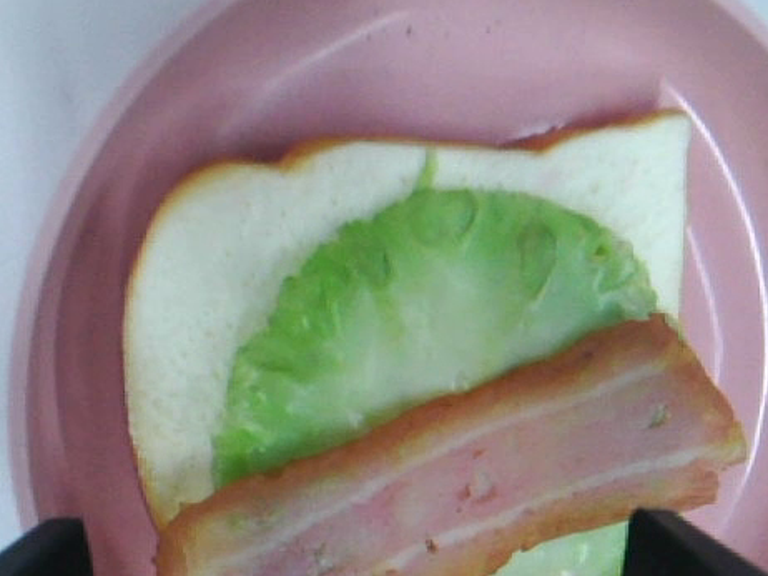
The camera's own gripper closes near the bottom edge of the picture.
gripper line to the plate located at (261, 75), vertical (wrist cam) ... Up 7 cm
